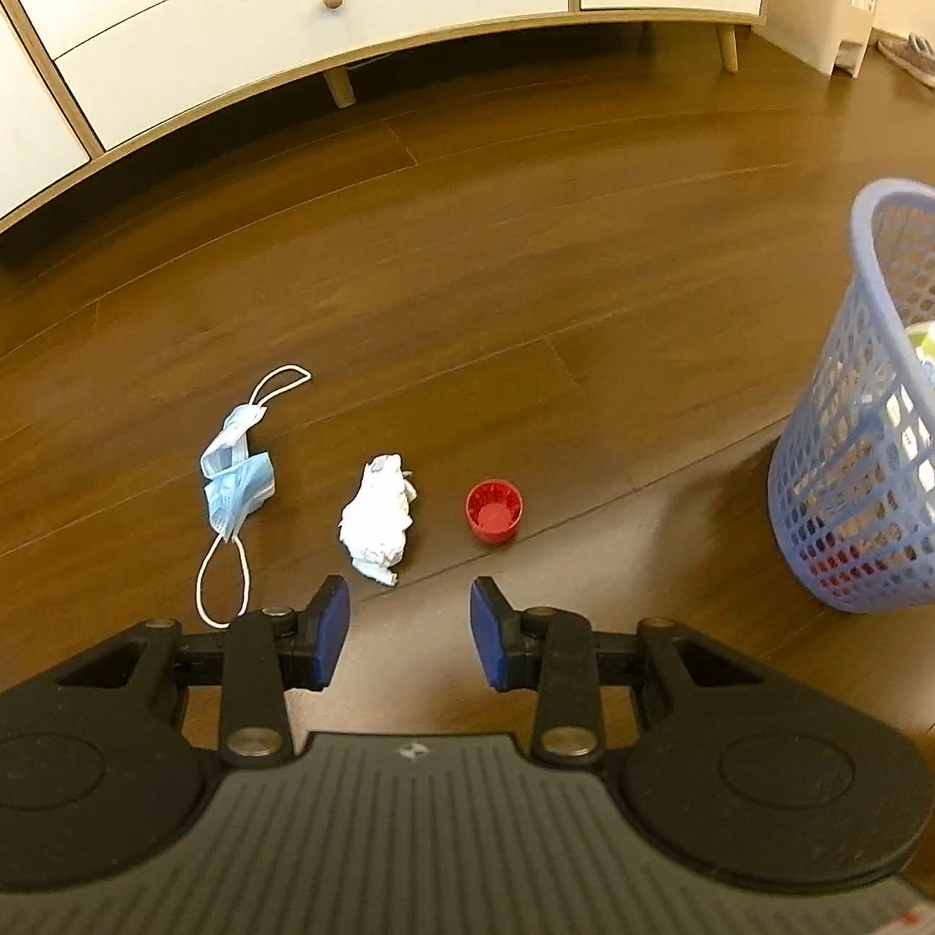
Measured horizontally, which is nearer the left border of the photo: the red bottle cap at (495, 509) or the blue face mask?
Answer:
the blue face mask
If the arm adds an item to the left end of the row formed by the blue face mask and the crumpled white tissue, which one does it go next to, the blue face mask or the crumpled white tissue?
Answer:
the blue face mask
